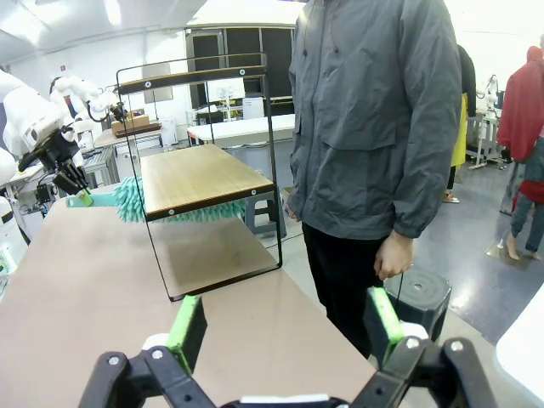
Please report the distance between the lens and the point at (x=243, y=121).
Around 2363 mm.

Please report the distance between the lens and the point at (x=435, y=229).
Around 2251 mm.

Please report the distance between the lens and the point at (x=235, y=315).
Around 446 mm.

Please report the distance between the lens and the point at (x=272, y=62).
Around 6702 mm.

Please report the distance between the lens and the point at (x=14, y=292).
Around 481 mm.

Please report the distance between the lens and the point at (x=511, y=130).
Around 1483 mm.

